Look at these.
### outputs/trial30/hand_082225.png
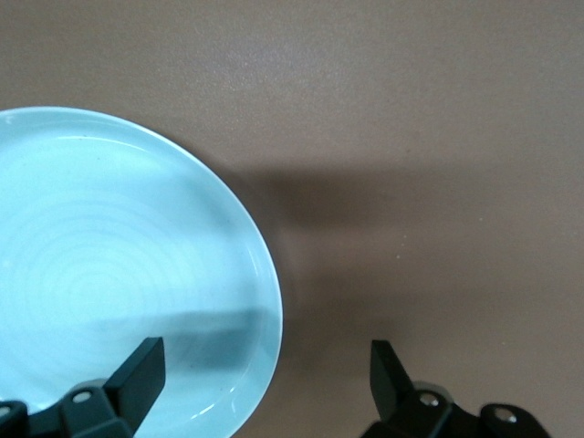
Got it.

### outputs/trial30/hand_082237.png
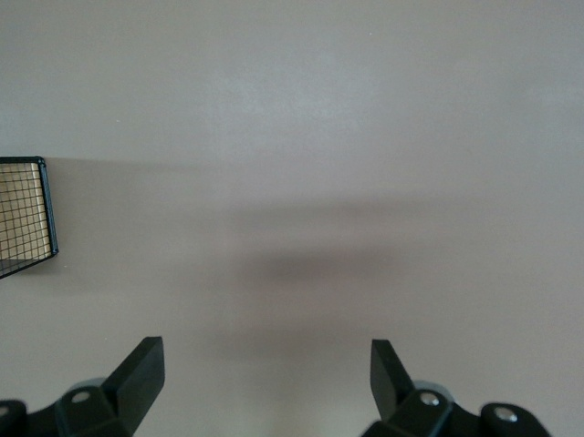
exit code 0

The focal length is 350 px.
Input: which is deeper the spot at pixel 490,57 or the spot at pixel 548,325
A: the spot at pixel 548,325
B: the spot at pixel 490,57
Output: A
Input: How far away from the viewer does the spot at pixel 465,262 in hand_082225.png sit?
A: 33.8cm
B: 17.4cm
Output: B
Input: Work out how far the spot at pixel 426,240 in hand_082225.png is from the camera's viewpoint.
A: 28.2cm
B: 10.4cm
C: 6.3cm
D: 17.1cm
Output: D
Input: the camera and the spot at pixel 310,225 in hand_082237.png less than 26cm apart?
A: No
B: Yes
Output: A
